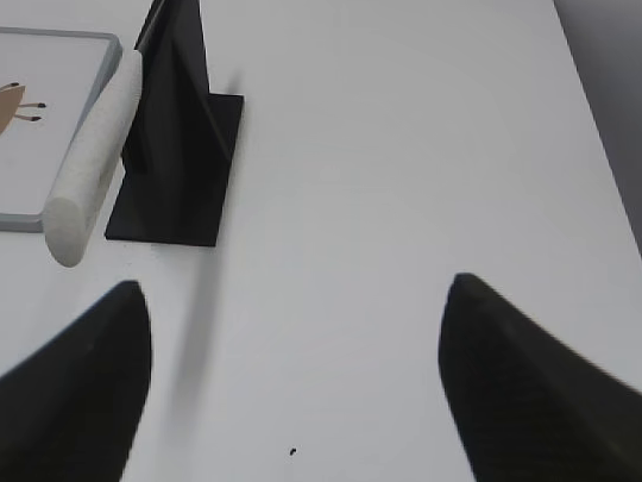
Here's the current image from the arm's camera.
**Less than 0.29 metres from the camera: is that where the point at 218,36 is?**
no

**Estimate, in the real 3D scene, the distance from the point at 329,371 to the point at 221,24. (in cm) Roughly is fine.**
36

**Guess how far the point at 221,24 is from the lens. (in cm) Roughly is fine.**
55

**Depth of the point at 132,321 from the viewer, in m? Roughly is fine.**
0.11

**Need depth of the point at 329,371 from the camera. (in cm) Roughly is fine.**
36

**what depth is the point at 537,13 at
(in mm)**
593

